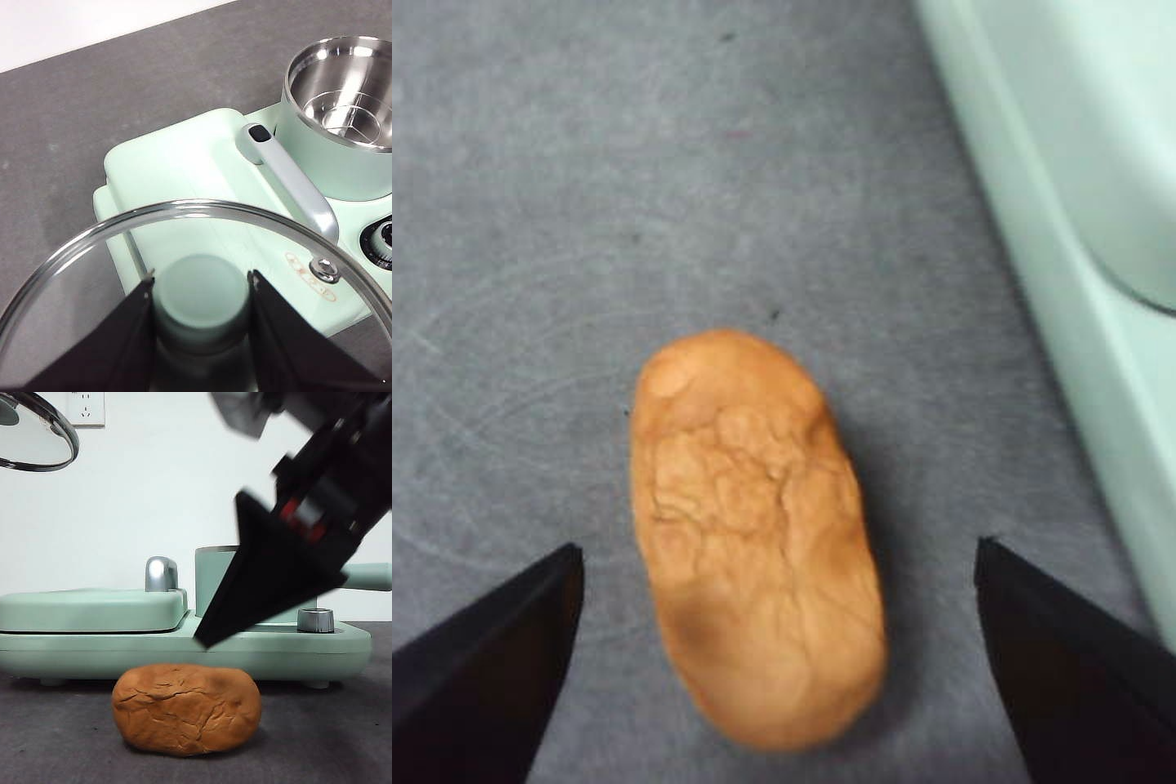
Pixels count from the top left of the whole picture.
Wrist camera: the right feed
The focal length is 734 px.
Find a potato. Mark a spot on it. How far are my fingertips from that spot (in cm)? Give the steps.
Where the fingertips would meet: at (785, 566), depth ~ 12.3 cm
Potato: at (753, 530), depth ~ 15.1 cm
Forward = object depth - fingertip depth = 15.1 - 12.3 = 2.8 cm
Right of the fingertips ~ -0.6 cm
Down from the fingertips ~ -0.1 cm
Straight-line distance = sqrt(forward**2 + right**2 + down**2) = sqrt(2.8**2 + (-0.6)**2 + (-0.1)**2) = 2.9 cm
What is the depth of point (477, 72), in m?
0.251
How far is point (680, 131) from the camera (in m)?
0.247
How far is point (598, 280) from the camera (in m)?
0.224
